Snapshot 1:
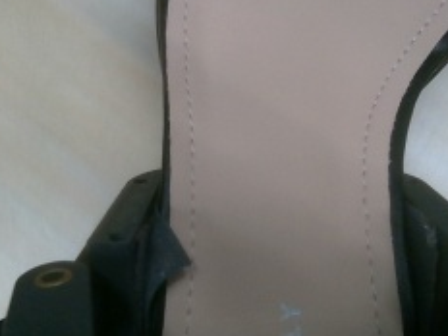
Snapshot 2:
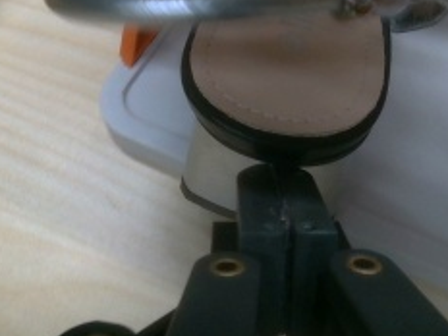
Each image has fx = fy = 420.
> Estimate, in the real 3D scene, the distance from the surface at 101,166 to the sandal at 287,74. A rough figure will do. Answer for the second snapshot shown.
4 inches.
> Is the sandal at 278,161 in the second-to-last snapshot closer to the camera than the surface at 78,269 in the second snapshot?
Yes.
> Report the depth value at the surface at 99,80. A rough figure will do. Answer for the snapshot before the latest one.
7 inches.
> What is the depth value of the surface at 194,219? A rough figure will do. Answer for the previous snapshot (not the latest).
3 inches.
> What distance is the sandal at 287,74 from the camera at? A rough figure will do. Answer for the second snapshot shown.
4 inches.
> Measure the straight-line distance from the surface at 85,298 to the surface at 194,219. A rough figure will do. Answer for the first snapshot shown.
1 inch.
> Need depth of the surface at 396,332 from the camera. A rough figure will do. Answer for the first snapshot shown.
3 inches.
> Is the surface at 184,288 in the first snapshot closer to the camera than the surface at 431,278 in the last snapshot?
Yes.
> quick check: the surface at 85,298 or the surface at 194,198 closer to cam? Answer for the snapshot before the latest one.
The surface at 85,298.
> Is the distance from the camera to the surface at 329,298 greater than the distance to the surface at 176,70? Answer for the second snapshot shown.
No.
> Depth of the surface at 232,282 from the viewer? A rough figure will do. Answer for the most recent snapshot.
3 inches.
